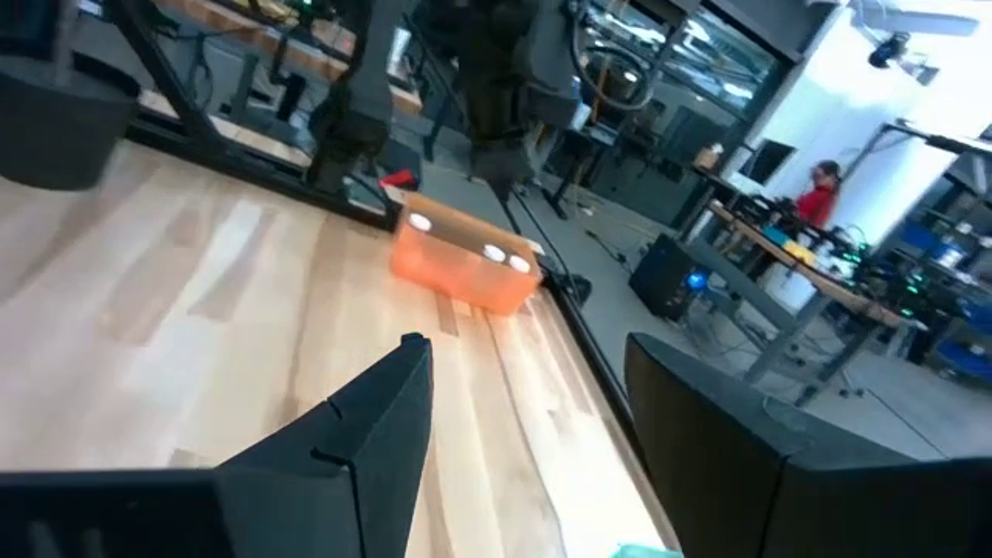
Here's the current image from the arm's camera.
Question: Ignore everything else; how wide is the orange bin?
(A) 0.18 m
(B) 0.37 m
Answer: A

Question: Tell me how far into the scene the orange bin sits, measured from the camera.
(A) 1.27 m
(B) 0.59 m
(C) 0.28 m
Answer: B

